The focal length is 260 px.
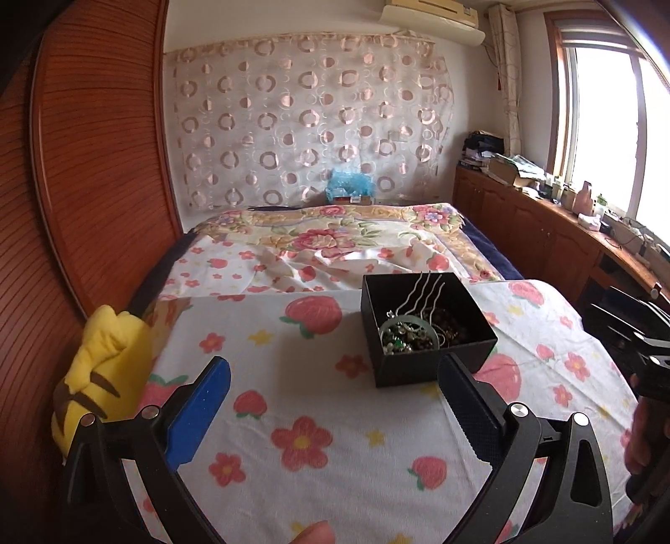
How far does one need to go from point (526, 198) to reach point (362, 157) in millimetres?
1288

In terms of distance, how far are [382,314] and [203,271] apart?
2.372 ft

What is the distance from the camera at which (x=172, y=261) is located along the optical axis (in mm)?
852

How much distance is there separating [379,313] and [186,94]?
2.196 m

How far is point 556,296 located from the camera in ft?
1.195

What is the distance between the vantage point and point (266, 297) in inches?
14.59

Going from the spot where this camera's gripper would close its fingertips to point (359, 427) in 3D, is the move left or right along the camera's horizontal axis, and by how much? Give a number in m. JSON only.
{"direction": "right", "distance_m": 0.023}

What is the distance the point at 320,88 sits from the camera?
151.8cm

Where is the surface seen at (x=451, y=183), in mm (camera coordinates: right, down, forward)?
(1057, -919, 2030)

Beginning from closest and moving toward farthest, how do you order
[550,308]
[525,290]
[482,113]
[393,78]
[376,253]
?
[550,308], [525,290], [376,253], [393,78], [482,113]

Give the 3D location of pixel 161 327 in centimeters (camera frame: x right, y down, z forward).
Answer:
(-36.6, 9.1, 45.2)

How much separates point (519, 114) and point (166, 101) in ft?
9.341

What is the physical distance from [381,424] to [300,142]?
1.995 m

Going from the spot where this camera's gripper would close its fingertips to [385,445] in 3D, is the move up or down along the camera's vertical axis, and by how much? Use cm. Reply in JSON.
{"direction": "down", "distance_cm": 11.0}

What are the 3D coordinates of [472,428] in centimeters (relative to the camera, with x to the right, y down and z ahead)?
(4.8, 5.0, 7.0)

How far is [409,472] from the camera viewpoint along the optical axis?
17.3 cm

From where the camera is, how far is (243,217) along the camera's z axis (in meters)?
1.274

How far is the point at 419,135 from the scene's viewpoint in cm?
175.7

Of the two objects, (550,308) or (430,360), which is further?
(550,308)

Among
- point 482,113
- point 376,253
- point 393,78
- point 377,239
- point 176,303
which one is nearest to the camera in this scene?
point 176,303

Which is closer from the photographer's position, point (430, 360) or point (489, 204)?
point (430, 360)

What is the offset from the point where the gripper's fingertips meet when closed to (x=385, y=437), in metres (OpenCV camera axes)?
(0.047, 0.106, 0.073)

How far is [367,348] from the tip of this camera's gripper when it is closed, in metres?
0.174

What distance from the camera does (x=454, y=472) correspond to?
0.165 metres

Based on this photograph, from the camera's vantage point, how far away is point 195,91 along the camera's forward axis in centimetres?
134.6

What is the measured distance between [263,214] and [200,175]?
3.235ft
